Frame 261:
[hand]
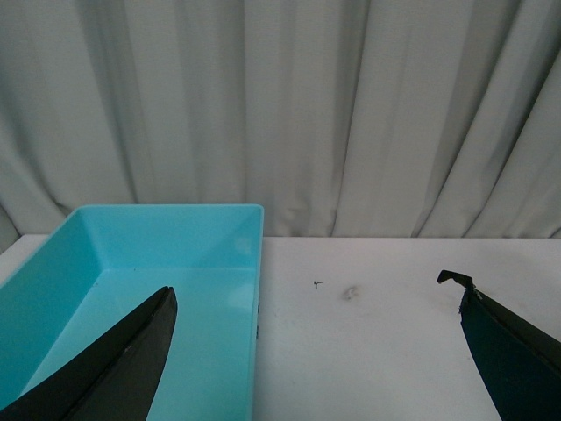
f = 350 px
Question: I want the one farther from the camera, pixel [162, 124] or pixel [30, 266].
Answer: Pixel [162, 124].

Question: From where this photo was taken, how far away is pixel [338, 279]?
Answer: 495 mm.

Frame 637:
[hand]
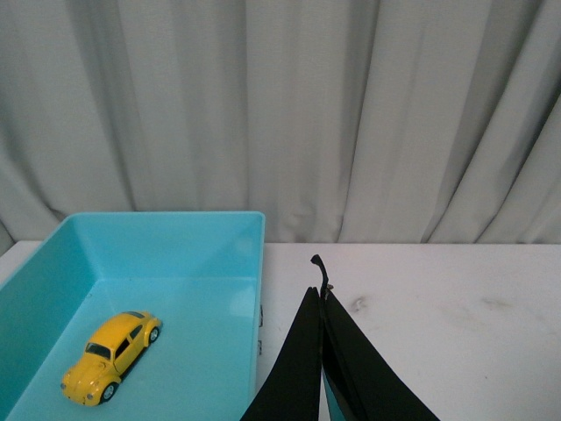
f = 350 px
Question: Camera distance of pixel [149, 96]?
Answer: 406 mm.

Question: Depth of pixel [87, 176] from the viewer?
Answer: 471 mm.

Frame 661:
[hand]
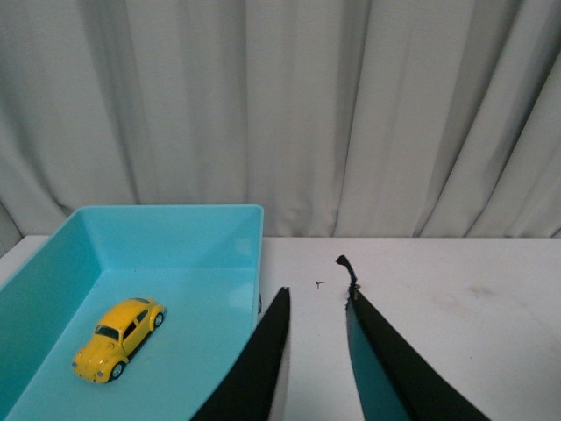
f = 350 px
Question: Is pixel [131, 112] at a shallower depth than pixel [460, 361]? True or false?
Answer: False.

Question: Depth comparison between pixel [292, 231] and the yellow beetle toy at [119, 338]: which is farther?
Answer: Pixel [292, 231].

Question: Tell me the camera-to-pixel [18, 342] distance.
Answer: 343 mm.

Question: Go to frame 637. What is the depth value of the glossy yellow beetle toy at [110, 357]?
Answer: 330 mm.

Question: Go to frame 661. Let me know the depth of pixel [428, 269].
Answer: 514 mm.

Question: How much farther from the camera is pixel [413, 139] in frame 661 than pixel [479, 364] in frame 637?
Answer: 79 mm.

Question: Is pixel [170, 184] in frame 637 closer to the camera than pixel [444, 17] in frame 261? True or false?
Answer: False.

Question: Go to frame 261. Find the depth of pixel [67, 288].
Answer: 425 mm.

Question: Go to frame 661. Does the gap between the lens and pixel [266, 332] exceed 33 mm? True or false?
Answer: True.

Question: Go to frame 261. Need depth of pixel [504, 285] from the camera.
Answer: 485 mm.

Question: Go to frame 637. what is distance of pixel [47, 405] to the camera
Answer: 328 mm.

